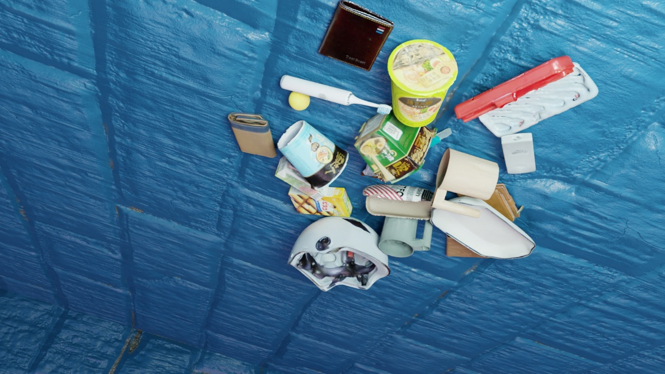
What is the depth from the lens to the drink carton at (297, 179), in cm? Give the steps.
Edge pixels: (278, 164), (321, 197)
Actual size across the view ≈ 12.5 cm
Apparent size = √((321 - 278)² + (197 - 164)²) = 54 px
Focal length ≈ 540 px
Depth = focal length × actual size / apparent size = 540 × 12.5 / 54 = 125.0 cm
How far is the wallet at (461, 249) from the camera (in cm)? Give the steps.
Edge pixels: (446, 255), (484, 256)
Actual size across the view ≈ 9.7 cm
Apparent size = √((484 - 446)² + (256 - 255)²) = 38 px
Depth = focal length × actual size / apparent size = 540 × 9.7 / 38 = 137.8 cm
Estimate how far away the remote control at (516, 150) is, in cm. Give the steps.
Edge pixels: (516, 133), (520, 173)
Actual size across the view ≈ 7.8 cm
Apparent size = √((520 - 516)² + (173 - 133)²) = 40 px
Depth = focal length × actual size / apparent size = 540 × 7.8 / 40 = 105.3 cm
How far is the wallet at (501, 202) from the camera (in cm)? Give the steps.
Edge pixels: (493, 191), (520, 212)
Actual size across the view ≈ 7.5 cm
Apparent size = √((520 - 493)² + (212 - 191)²) = 34 px
Depth = focal length × actual size / apparent size = 540 × 7.5 / 34 = 119.1 cm
